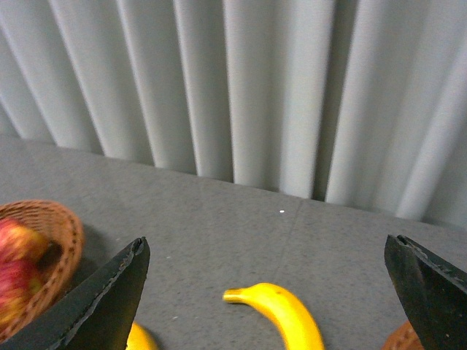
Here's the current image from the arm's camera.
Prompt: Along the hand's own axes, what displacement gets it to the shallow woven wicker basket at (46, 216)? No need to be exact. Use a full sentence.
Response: Measured from the fingertips in the gripper frame, the shallow woven wicker basket at (46, 216) lies 29cm to the left, 20cm down and 27cm forward.

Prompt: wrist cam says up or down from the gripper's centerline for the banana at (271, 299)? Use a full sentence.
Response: As shown by the wrist cam, the gripper reaches the banana at (271, 299) in aim by moving down.

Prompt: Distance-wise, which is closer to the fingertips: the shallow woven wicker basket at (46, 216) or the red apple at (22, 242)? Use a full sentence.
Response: Between the red apple at (22, 242) and the shallow woven wicker basket at (46, 216), the end-of-arm tool is nearest to the red apple.

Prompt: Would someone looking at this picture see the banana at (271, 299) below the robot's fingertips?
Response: Yes.

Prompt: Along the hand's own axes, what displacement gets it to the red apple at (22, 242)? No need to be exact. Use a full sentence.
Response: The fingertips will meet the red apple at (22, 242) after a gripper-frame move of 27cm to the left, 18cm down and 19cm forward.

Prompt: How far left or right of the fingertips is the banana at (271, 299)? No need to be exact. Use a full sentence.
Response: The left-right offset of the banana at (271, 299) with respect to the end effector is 3cm to the right.

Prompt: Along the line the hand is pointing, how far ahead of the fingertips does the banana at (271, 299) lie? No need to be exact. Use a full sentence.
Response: The forward distance from the fingertips along the gripper's pointing direction to the banana at (271, 299) is 14cm.

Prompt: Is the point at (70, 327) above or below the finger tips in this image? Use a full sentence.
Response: In the image, the point at (70, 327) is below the finger tips.

